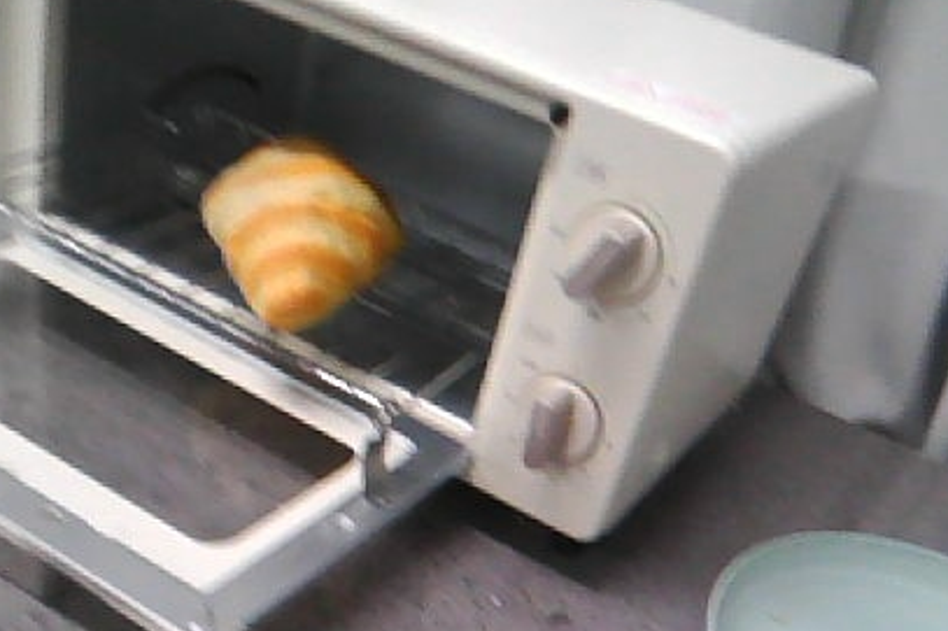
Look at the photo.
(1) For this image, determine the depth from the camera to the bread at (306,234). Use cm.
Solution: Maybe 47.0 centimetres.
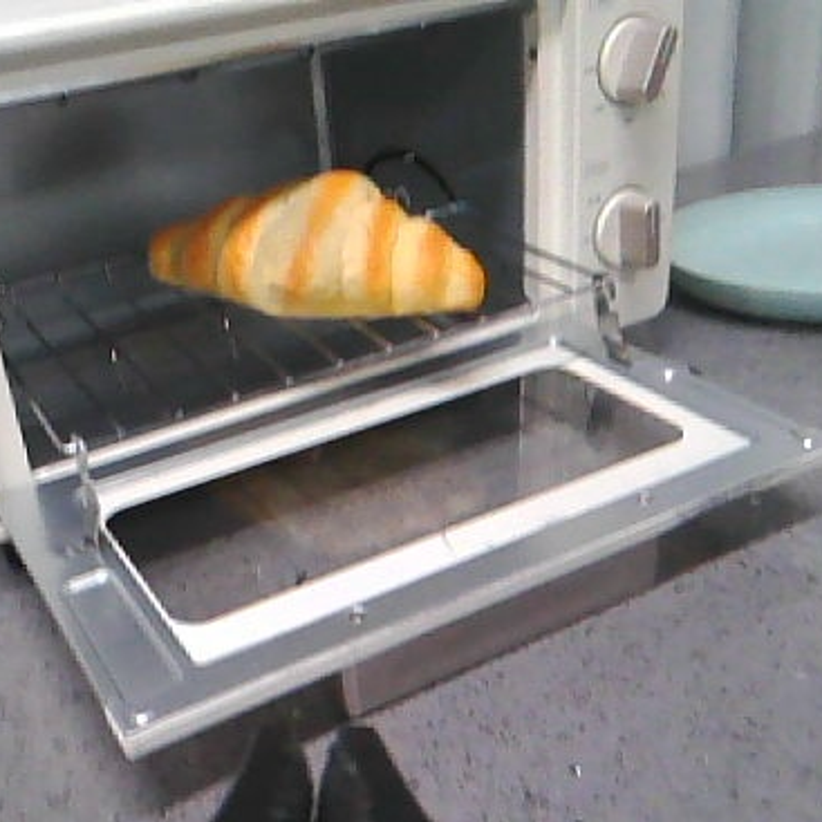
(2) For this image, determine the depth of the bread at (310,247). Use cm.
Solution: Maybe 45.2 centimetres.
